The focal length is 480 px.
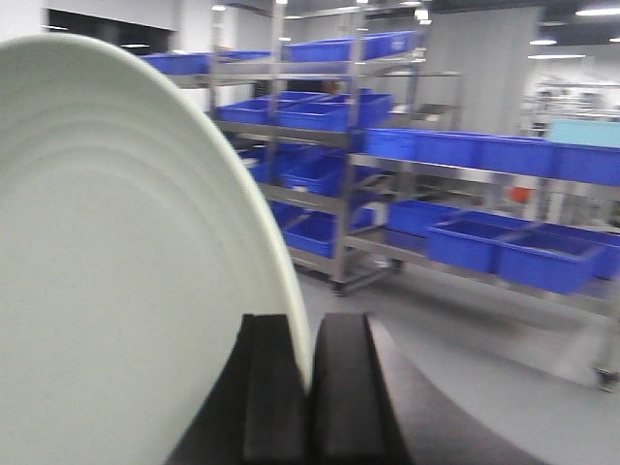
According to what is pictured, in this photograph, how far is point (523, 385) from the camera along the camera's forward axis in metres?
2.011

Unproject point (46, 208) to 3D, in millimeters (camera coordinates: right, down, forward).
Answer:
(-94, -3, 173)

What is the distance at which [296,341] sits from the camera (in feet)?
0.333

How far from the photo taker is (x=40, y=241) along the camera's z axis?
6.83 inches

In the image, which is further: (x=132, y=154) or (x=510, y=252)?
(x=510, y=252)

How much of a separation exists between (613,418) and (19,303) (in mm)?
2189

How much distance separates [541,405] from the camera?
1.887 m

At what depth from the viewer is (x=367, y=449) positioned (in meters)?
0.073

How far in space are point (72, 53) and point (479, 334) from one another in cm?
250.4

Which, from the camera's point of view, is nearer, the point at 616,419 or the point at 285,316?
the point at 285,316

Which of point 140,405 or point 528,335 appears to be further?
point 528,335

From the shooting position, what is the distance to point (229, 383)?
9.0 cm

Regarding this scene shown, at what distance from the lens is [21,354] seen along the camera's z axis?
174 mm

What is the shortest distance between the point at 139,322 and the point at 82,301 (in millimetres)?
26

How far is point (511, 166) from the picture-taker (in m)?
2.173

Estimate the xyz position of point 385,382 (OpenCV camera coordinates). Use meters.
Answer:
(0.013, 0.030, 0.086)
